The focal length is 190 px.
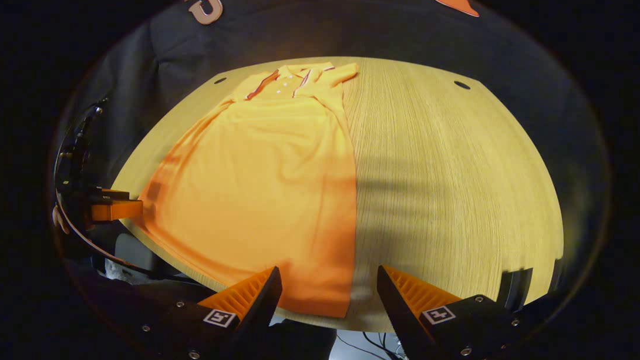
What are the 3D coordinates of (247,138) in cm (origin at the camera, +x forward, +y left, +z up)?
(26.0, 10.8, 7.2)

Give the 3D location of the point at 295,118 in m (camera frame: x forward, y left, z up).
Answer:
(0.276, 0.038, 0.109)

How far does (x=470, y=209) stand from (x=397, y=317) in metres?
0.164

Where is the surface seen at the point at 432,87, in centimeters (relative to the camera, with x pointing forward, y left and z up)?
(34.2, -26.7, 25.9)

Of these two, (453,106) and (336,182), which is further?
(453,106)

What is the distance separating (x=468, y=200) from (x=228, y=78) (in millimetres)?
790

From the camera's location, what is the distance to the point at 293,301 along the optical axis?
0.434 ft

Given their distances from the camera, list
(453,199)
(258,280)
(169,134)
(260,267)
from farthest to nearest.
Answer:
(169,134)
(453,199)
(260,267)
(258,280)

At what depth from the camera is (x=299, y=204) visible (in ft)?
0.619

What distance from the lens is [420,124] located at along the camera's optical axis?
253mm

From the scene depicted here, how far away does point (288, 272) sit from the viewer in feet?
0.489

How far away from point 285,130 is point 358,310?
262 millimetres

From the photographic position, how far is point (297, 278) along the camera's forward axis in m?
0.145

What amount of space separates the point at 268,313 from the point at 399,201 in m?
0.167

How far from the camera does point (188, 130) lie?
303 millimetres

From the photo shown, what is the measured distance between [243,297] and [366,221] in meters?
0.132

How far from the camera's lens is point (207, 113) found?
365mm

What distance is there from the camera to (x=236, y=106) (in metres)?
0.334

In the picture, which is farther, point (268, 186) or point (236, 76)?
point (236, 76)

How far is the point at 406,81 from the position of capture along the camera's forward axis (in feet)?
1.181

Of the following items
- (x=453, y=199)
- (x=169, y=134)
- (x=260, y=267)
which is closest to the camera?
(x=260, y=267)

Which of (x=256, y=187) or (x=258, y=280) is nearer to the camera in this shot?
(x=258, y=280)

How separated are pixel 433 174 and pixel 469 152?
0.322ft
